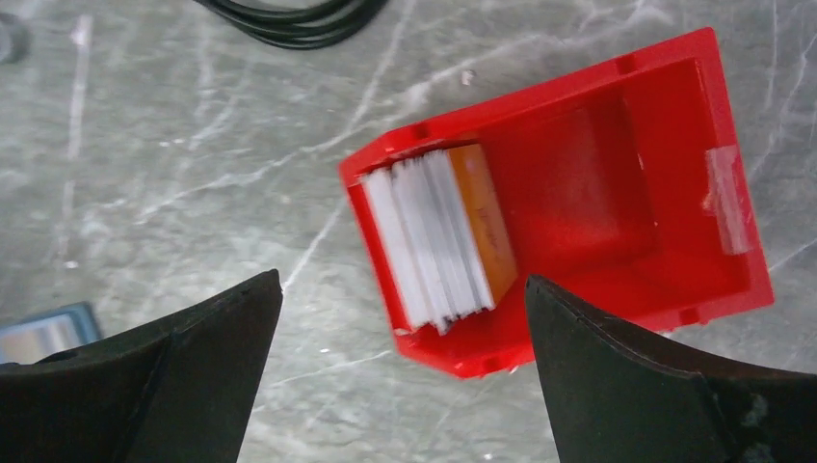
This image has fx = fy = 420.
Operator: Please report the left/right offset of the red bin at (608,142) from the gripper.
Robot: 11.9 cm to the right
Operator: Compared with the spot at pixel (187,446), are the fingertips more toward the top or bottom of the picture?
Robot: top
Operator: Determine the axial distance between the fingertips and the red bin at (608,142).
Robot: about 11.7 cm
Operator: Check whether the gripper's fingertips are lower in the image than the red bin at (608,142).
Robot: yes
